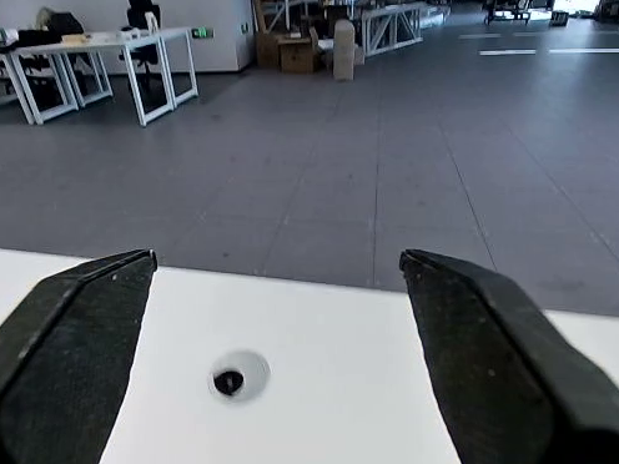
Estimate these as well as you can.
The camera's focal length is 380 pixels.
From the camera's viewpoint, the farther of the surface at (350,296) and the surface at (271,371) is the surface at (350,296).
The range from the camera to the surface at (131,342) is 0.086 metres.
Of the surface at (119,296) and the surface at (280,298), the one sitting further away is the surface at (280,298).
